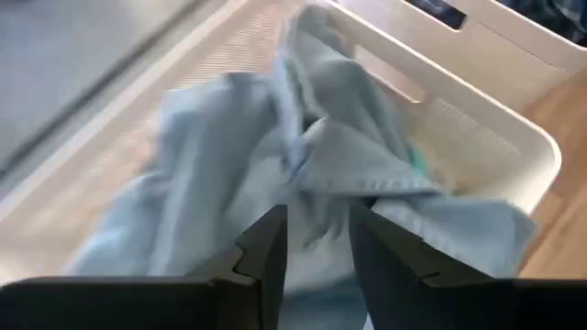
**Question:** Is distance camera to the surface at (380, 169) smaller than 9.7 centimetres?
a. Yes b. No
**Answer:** b

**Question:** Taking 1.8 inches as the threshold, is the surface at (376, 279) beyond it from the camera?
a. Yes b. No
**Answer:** a

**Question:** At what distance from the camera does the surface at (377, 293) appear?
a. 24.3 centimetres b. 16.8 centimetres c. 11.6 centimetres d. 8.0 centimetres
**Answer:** d

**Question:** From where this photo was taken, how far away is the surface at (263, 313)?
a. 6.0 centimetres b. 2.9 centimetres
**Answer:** a

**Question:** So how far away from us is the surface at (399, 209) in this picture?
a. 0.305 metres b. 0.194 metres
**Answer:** b

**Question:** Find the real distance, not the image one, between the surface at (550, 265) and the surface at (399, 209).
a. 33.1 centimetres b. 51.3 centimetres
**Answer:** a

